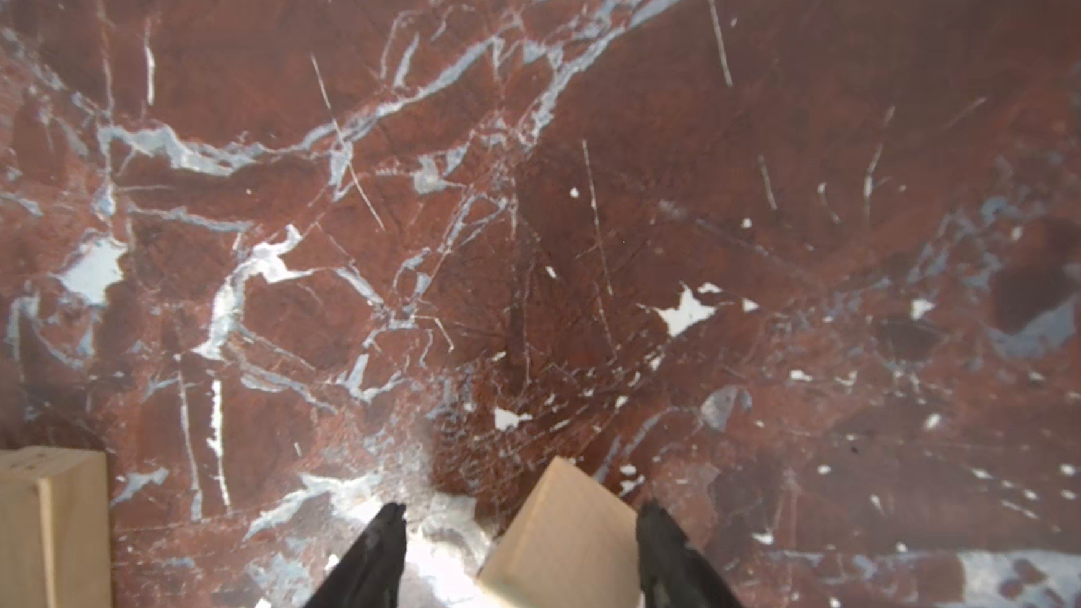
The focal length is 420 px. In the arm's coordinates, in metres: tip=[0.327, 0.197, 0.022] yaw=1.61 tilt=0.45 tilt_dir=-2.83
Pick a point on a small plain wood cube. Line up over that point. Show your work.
Small plain wood cube: at (562, 566)
Spot straight below the gripper: (511, 523)
Error right in the image ≈ 0.012 m
Error up in the image ≈ -0.006 m
Image right, in the arm's axes = (cos(yaw), sin(yaw)) = (cos(1.61), sin(1.61)) = (-0.039, 0.999)
Image up, in the arm's axes = (-sin(yaw), cos(yaw)) = (-0.999, -0.039)
Move = error right × image right + error up × image up = 0.012 × (-0.039, 0.999) + (-0.006) × (-0.999, -0.039) = (0.006, 0.012) m
Goal = tip + move = (0.327, 0.197) + (0.006, 0.012) = (0.333, 0.209) m
Length of the move = √(0.006² + 0.012²) = 0.013 m
Lined up already (within 0.02 m)? 0.013 < 0.02, so yes
